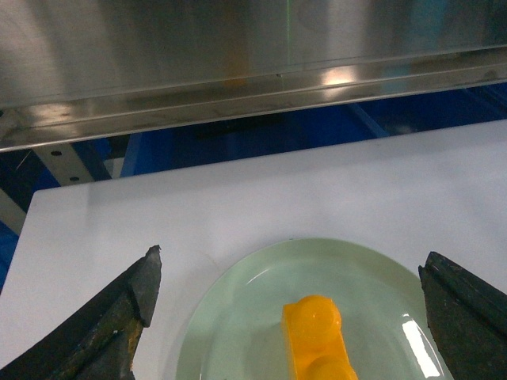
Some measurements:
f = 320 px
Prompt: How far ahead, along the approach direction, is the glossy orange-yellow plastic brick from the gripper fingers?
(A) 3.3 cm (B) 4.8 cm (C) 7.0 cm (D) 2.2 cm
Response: D

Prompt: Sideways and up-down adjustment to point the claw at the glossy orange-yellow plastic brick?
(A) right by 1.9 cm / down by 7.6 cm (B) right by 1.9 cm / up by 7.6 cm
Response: A

